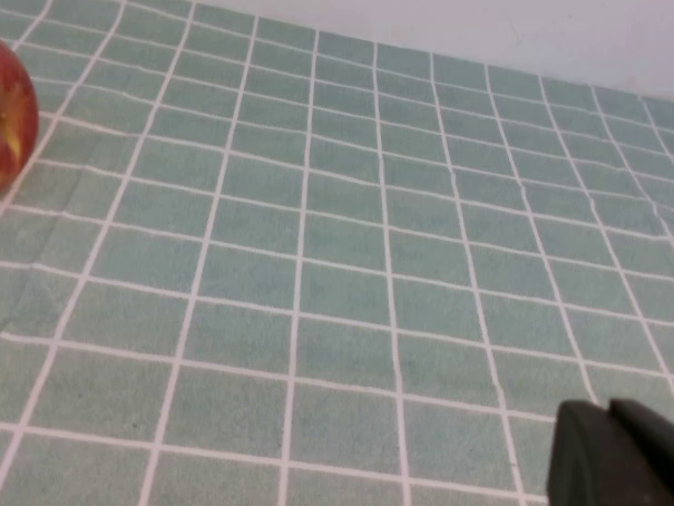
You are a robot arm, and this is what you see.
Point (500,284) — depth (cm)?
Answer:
38.5 centimetres.
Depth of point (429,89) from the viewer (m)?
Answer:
Around 0.533 metres.
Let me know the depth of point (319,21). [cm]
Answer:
Roughly 55.8 centimetres.
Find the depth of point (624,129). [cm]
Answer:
It's 56.5 centimetres away.
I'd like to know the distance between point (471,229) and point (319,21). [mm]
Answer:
It's about 246 millimetres.
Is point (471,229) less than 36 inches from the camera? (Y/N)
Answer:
Y
